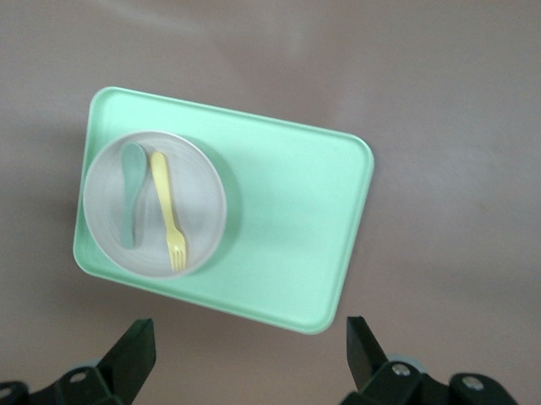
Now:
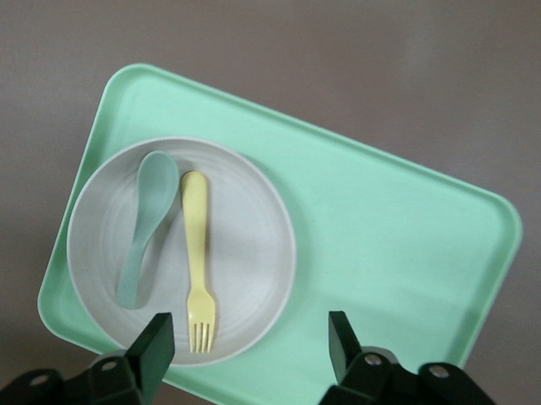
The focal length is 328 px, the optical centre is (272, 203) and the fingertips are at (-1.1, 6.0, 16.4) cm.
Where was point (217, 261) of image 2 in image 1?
[180, 209]
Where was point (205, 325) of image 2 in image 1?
[180, 252]
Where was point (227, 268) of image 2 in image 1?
[187, 213]
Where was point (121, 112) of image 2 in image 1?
[104, 120]
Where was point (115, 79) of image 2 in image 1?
[96, 99]
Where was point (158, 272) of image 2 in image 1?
[145, 222]
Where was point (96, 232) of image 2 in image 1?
[101, 201]
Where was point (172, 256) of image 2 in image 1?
[152, 210]
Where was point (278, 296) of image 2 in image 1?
[219, 225]
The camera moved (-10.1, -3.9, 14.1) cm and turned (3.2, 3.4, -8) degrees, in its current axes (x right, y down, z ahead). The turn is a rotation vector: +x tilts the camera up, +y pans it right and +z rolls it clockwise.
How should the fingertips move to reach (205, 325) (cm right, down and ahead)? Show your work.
Same point in image 1: (180, 252)
Lens distortion: small
Corrected for the turn = (180, 252) rotated by (-3.2, -3.4, 8) degrees = (150, 257)
Shift in y = 257 - 325 = -68 px
Pixels from centre = 257 - 203 = 54 px
Depth = (focal length × move down - pixels from centre × move ahead) / shift = (328 × (-3.9) - 54 × 14.1) / (-68) = (-1279.2 - 761.4) / (-68) = -2040.6 / (-68) = 30.0 cm
Right of the camera = (x - centre x) × depth / focal length = (205 - 272) × 30.0 / 328 = -6.1 cm
Down from the camera = (y - centre y) × depth / focal length = (325 - 203) × 30.0 / 328 = 11.2 cm
From the fingertips = (right, down, depth) - fingertips = (-6.1, 11.2, 30.0) - (-1.1, 6.0, 16.4) = (-5.0, 5.2, 13.6) cm
Is that point where the fingertips would close? no
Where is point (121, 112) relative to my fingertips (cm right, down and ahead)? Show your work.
Same point in image 1: (104, 120)
Lens distortion: small
Corrected for the turn = (104, 120) rotated by (-3.2, -3.4, 8) degrees = (94, 113)
Shift in x = 94 - 121 = -27 px
Pixels from centre = 94 - 272 = -178 px
Depth = (focal length × move right - pixels from centre × move ahead) / shift = (328 × (-10.1) - (-178) × 14.1) / (-27) = (-3312.8 - (-2509.8)) / (-27) = -803 / (-27) = 29.7 cm
Right of the camera ≈ -13.8 cm
Down from the camera ≈ -8.3 cm
From the fingertips = (right, down, depth) - fingertips = (-13.8, -8.3, 29.7) - (-1.1, 6.0, 16.4) = (-12.7, -14.3, 13.3) cm
Is that point where the fingertips would close? no
